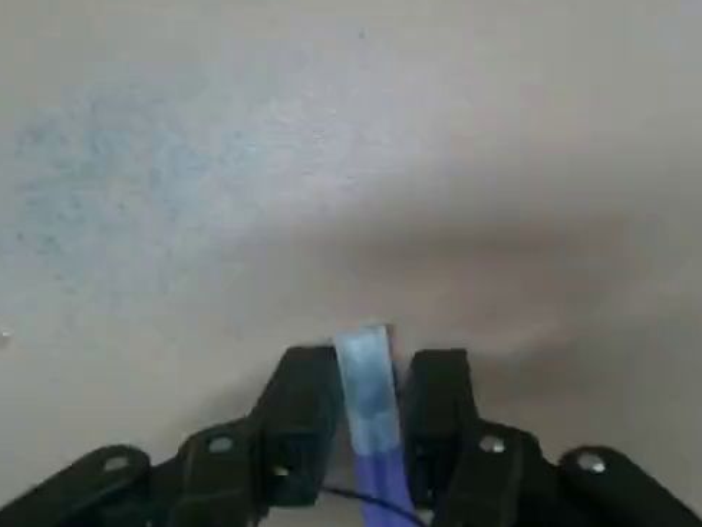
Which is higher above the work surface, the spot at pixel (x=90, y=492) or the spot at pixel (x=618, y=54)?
the spot at pixel (x=90, y=492)
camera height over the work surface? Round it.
17 centimeters
